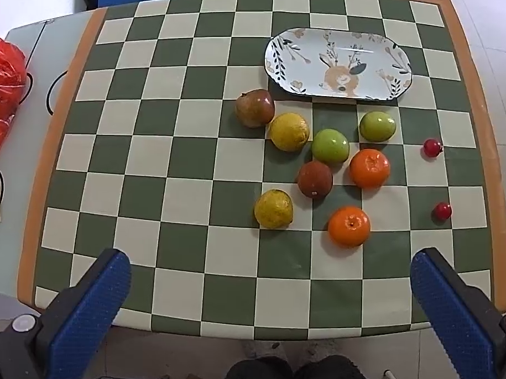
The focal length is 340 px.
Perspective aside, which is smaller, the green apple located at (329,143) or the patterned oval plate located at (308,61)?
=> green apple
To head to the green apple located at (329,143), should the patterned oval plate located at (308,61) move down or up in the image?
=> down
